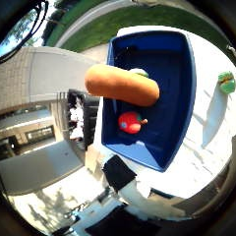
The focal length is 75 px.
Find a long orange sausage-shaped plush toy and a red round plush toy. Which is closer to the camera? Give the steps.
Long orange sausage-shaped plush toy: at (123, 85), depth ≈ 14.9 cm
Red round plush toy: at (130, 122), depth ≈ 22.4 cm
Compare the depths: 14.9 < 22.4
Answer: long orange sausage-shaped plush toy
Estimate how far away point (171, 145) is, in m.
0.166
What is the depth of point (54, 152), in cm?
271.6
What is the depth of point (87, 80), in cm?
14.4
